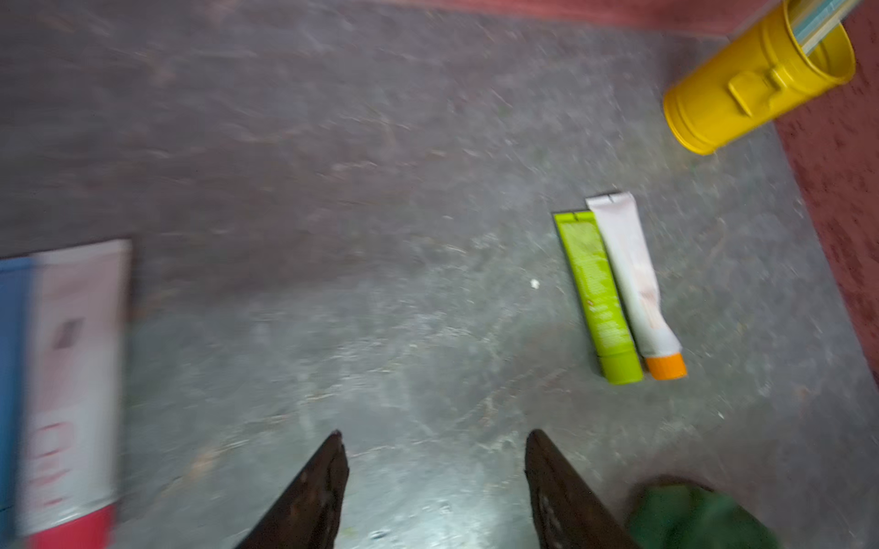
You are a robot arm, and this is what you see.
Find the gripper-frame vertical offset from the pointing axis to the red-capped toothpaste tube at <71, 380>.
Down by 36 millimeters.
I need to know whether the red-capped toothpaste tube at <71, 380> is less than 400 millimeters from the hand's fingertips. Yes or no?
Yes.
